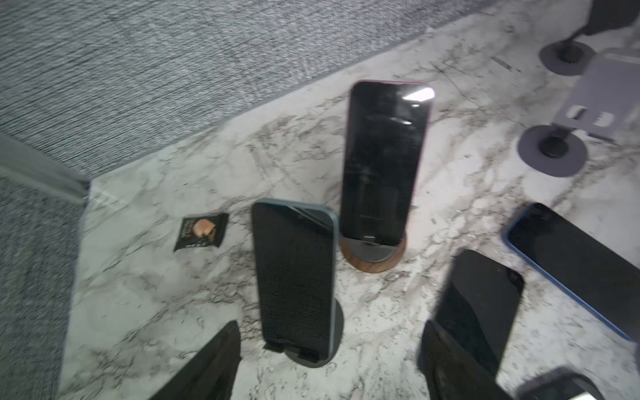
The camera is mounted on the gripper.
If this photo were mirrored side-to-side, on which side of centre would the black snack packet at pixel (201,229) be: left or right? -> Right
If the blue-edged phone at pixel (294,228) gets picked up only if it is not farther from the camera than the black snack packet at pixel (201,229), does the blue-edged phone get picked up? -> Yes
